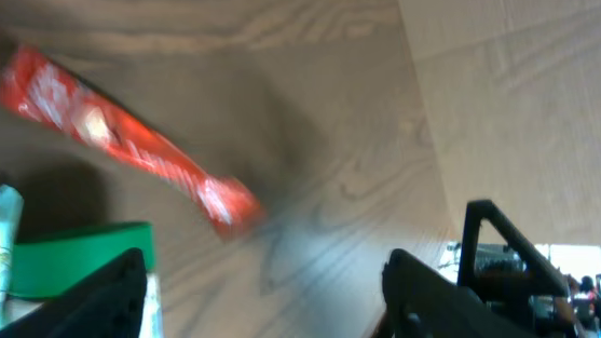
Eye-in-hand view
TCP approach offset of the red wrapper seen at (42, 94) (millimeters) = 123
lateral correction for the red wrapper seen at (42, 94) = left
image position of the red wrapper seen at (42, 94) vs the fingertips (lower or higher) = higher
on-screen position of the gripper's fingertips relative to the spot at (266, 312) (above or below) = above
